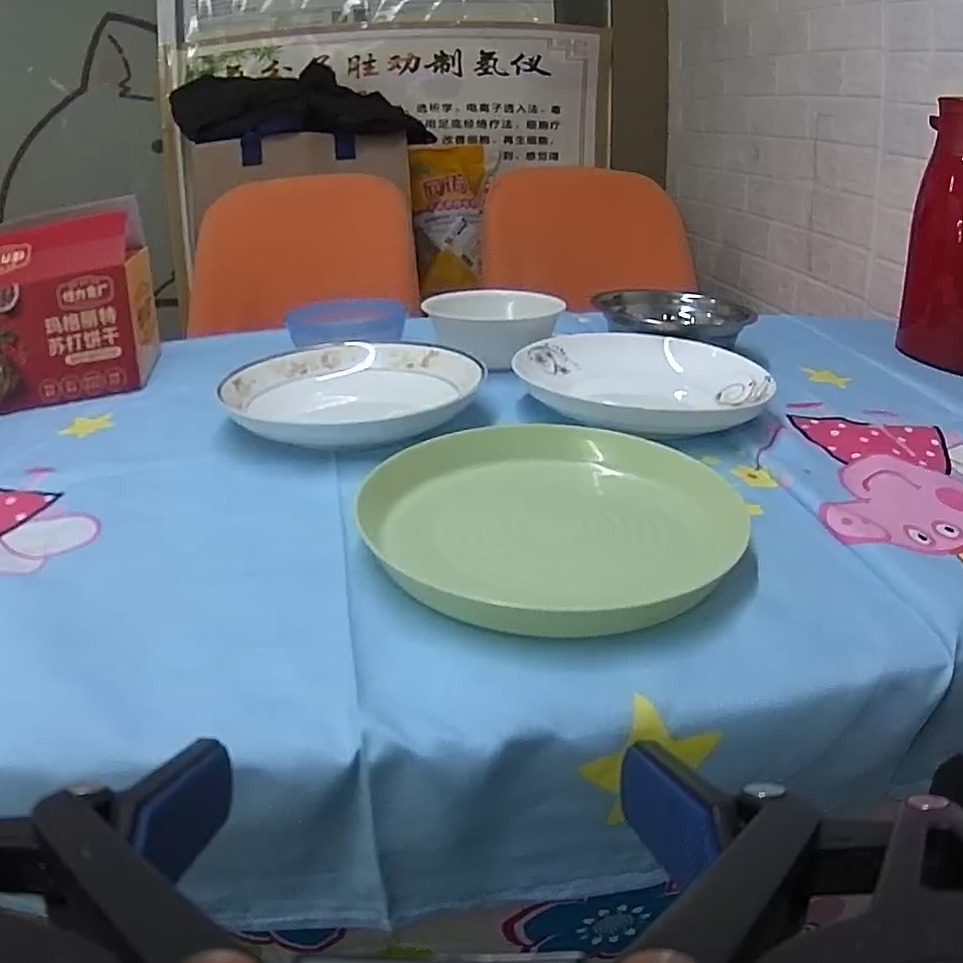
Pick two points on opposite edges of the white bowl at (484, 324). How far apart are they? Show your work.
Physical size ≈ 9.1 cm
Edges: (435, 329), (552, 329)
Apparent size = 552 - 435 = 117 px
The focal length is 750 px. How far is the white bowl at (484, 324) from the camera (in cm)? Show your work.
Depth = focal length · physical size / apparent size = 750 · 9.1 / 117 = 58.3 cm
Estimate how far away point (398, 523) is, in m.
0.361
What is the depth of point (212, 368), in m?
0.612
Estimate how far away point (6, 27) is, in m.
1.147
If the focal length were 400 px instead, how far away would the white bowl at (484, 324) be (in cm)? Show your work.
Depth = focal length · physical size / apparent size = 400 · 9.1 / 117 = 31.1 cm
